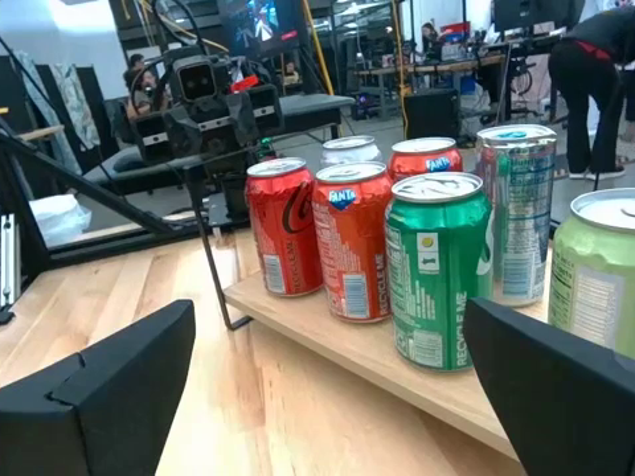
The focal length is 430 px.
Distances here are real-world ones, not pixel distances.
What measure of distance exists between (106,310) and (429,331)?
43.3 centimetres

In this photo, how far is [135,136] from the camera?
52.1 centimetres

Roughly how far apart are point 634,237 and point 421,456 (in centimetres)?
18.3

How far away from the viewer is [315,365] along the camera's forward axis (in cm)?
38.5

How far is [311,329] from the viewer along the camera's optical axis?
1.182ft

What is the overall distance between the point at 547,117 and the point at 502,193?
4.150m

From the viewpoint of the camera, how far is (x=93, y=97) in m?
4.554

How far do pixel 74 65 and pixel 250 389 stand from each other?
5.128 m

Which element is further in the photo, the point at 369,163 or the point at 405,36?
the point at 405,36

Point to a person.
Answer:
(595, 66)

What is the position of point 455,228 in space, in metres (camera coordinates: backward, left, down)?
(-0.252, -0.080, -0.006)

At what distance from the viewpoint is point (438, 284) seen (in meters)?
0.265

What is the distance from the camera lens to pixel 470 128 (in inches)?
159.14

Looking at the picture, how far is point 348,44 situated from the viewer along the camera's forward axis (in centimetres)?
434.0

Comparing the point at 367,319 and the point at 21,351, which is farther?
the point at 21,351

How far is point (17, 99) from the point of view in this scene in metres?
3.594

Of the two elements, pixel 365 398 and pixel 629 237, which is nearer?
pixel 629 237

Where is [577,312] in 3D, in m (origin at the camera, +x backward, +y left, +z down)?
(-0.228, -0.135, 0.039)
